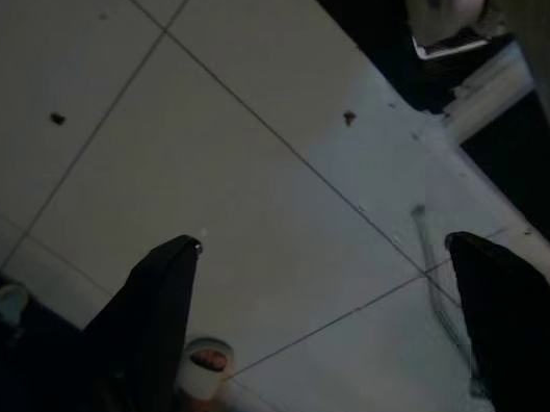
Of the surface at [70, 295] and the surface at [283, 0], the camera is farther from the surface at [70, 295].
The depth of the surface at [270, 156] is 60.2 centimetres.
In this image, the depth of the surface at [462, 235] is roughly 10.3 centimetres.
The distance from the camera to the surface at [271, 19] comes out to 50.1 centimetres.
Measured from the camera, the farther of the surface at [153, 303] and the surface at [396, 263] is the surface at [396, 263].
